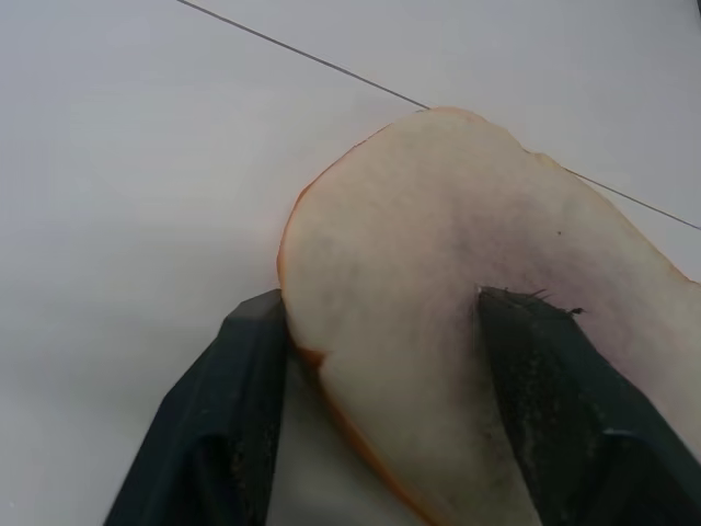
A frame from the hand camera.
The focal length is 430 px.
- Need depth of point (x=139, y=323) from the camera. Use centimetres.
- 9.3 centimetres
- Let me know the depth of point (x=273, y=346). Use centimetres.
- 7.8 centimetres
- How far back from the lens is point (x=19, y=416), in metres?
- 0.082 metres
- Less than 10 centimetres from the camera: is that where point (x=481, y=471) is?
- Yes
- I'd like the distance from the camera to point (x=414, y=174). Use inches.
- 4.3 inches
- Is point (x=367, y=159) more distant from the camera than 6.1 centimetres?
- Yes
